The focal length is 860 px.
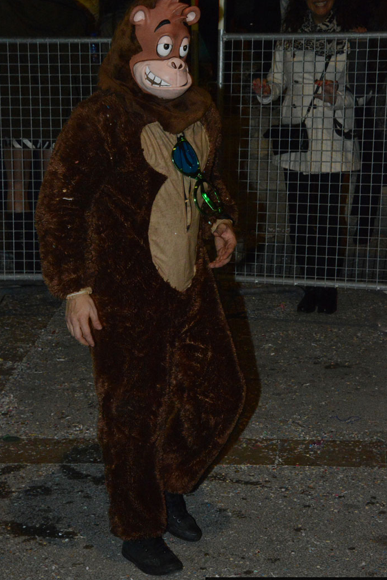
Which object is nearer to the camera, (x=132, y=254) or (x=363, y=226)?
(x=132, y=254)

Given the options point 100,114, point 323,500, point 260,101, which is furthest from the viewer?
point 260,101

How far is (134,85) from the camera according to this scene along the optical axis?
3024mm

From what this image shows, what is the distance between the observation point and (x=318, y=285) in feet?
19.5

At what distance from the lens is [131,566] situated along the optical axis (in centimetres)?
315

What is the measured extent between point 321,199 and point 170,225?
3369mm

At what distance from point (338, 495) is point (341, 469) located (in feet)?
0.84

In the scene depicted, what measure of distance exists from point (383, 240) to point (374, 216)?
213 centimetres

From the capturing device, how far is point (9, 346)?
5.56 m

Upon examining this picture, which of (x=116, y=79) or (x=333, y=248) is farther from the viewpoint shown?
(x=333, y=248)

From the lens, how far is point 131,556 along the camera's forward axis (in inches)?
123

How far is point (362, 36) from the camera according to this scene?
5401 mm

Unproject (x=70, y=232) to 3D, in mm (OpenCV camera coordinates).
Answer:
(-417, -193, 2913)

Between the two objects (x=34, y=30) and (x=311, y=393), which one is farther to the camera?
(x=34, y=30)

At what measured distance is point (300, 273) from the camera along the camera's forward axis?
628cm

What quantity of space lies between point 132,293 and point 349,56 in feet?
11.0

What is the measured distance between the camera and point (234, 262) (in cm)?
669

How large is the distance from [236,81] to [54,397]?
3.86 m

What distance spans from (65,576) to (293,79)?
3822 millimetres

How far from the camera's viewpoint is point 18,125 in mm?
6267

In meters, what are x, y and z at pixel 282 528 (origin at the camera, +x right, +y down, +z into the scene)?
(0.35, 0.94, 3.41)

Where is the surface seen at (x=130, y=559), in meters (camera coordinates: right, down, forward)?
(-0.23, 0.99, 3.14)

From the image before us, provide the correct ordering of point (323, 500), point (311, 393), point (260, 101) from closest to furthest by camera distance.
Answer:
point (323, 500) → point (311, 393) → point (260, 101)
